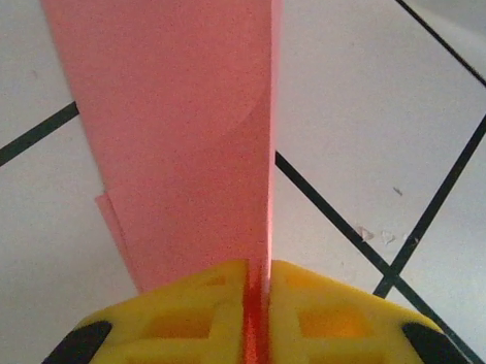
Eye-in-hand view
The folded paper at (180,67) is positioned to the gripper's left.
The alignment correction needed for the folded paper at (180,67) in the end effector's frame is 2 centimeters to the left and 3 centimeters up.
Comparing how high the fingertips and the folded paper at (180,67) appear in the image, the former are lower.
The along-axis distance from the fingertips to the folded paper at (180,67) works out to 5 centimeters.
